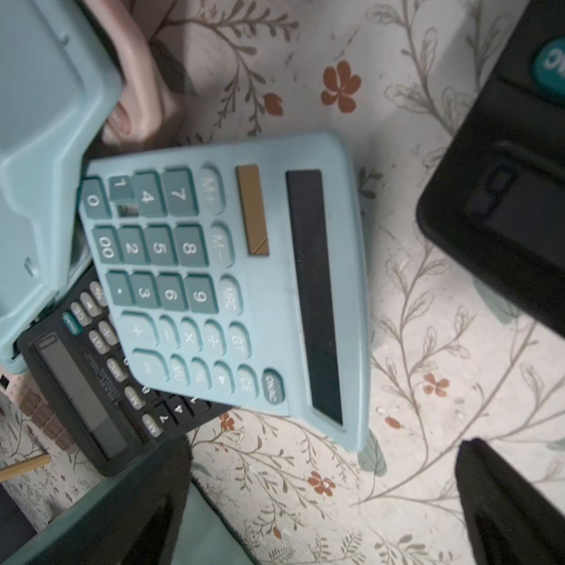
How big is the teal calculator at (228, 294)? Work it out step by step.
True size ≈ 11.7 cm
Opposite edges: (212, 145), (240, 405)
Size in the image = √((240 - 212)² + (405 - 145)²) = 262 px
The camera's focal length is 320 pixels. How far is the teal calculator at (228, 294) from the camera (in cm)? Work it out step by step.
Depth = focal length · true size / size in the image = 320 · 11.7 / 262 = 14.3 cm
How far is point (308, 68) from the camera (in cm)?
12.9
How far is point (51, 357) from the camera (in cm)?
23.8
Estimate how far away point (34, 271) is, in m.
0.182
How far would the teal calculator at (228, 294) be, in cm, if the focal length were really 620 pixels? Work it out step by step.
Depth = focal length · true size / size in the image = 620 · 11.7 / 262 = 27.7 cm
